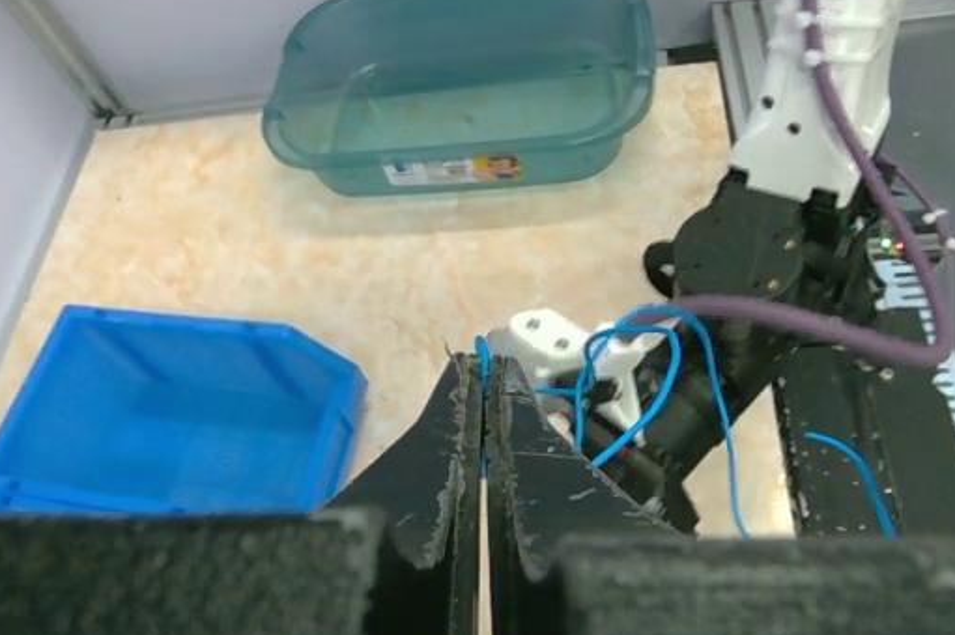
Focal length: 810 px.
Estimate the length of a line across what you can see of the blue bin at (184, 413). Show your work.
Physical size ≈ 25.8 cm
Edge pixels: (9, 410), (359, 408)
Apparent size = sqrt((359 - 9)^2 + (410 - 408)^2) = 350 px
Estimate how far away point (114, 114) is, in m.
0.99
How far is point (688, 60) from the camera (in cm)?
85.0
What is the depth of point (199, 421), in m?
0.69
